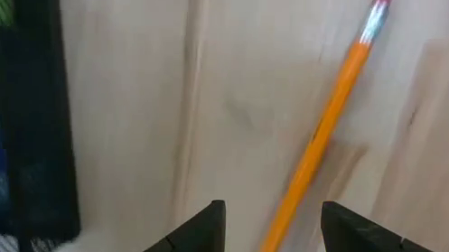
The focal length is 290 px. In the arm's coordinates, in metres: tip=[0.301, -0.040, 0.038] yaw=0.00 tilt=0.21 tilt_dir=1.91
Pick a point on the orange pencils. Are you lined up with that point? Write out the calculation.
Orange pencils: at (319, 152)
Where the gripper would land: (273, 188)
Error right in the picture ≈ 0.021 m
Error up in the picture ≈ 0.020 m
Picture right, in the arm's axes = (cos(yaw), sin(yaw)) = (cos(0.00), sin(0.00)) = (1.000, 0.000)
Picture up, in the arm's axes = (-sin(yaw), cos(yaw)) = (0.000, 1.000)
Move = error right × picture right + error up × picture up = 0.021 × (1.000, 0.000) + 0.020 × (0.000, 1.000) = (0.021, 0.020) m
New position = tip + move = (0.301, -0.040) + (0.021, 0.020) = (0.322, -0.020) m
Distance to move = √(0.021² + 0.020²) = 0.029 m
Lined up (within 0.02 m)? 0.029 ≥ 0.02, so no
